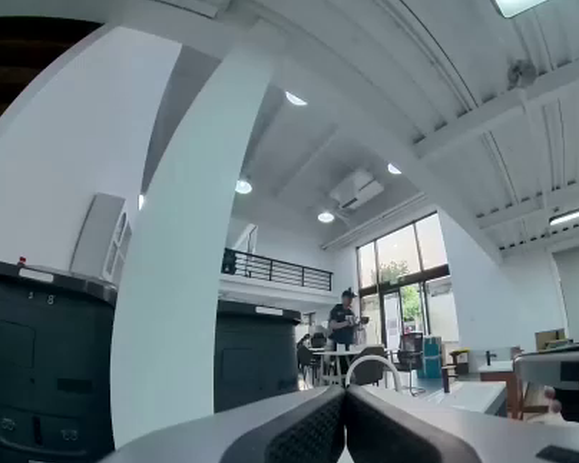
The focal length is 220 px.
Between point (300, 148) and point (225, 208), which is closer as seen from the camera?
point (225, 208)

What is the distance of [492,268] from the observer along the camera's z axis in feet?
11.051

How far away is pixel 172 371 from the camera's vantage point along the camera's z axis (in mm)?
372

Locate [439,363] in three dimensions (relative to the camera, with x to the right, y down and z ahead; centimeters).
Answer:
(276.2, 242.6, 292.1)

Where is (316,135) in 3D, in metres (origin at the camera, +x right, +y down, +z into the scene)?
(0.543, -2.227, 4.951)

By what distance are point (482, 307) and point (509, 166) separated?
10.784 feet

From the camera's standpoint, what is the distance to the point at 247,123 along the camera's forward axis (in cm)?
76.5

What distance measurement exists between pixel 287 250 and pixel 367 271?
2753mm

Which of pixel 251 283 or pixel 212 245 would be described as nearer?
pixel 212 245

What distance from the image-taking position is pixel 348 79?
4.669ft

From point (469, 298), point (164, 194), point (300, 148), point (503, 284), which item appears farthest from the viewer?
point (300, 148)

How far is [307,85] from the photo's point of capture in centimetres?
133.1

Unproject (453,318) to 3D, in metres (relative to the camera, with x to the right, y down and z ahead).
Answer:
(3.791, 1.937, 3.821)

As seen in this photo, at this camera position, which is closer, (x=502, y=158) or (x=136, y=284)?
(x=136, y=284)

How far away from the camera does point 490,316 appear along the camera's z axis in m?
3.046

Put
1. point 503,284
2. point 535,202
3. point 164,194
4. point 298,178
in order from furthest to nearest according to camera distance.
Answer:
point 298,178 → point 503,284 → point 535,202 → point 164,194

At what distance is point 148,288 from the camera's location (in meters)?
0.422

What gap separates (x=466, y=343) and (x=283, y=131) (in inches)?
248.74

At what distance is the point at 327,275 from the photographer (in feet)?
25.363

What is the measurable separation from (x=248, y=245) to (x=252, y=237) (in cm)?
30.3

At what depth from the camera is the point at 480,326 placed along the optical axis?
3.139 metres

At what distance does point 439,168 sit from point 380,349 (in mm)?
2132

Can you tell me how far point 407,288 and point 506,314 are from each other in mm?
2610
